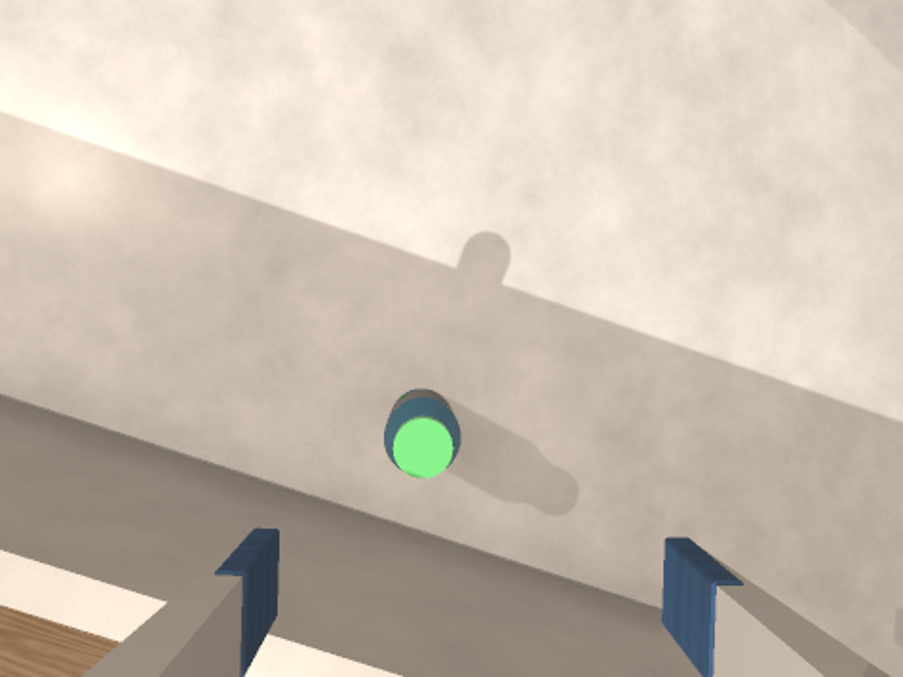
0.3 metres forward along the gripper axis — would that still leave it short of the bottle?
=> no
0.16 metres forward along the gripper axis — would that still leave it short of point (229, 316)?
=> yes
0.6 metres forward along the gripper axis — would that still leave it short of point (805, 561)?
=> no
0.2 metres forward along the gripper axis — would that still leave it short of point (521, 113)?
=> yes
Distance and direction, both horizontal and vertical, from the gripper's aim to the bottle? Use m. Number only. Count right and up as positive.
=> [-0.014, +0.000]
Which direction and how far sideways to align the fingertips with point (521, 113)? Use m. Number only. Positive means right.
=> +0.052
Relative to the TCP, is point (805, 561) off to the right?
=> yes
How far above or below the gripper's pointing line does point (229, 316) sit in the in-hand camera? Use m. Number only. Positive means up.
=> +0.061
